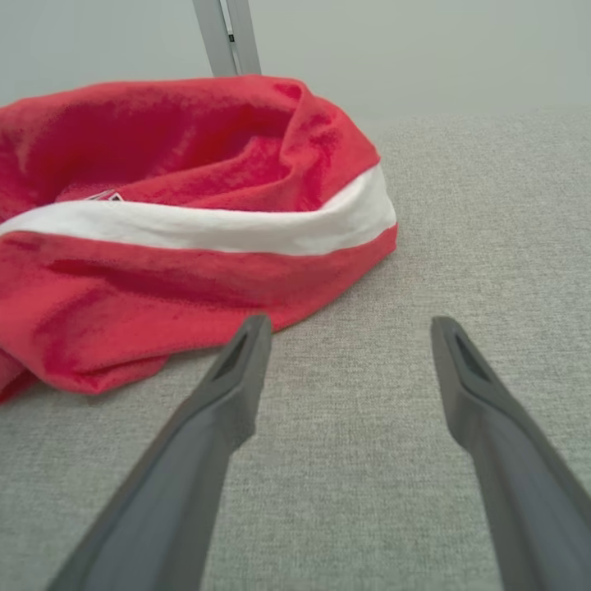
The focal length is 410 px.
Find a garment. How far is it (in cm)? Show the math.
Location: (170, 203)
Opposite edges: (123, 83), (176, 351)
Size in the image = √((176 − 123)² + (351 − 83)²) = 273 px
Physical size ≈ 10.8 cm
Depth = focal length × physical size ÷ size in the image = 410 × 10.8 ÷ 273 = 16.2 cm
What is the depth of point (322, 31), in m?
0.59
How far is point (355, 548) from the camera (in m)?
0.13
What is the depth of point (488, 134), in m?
0.33
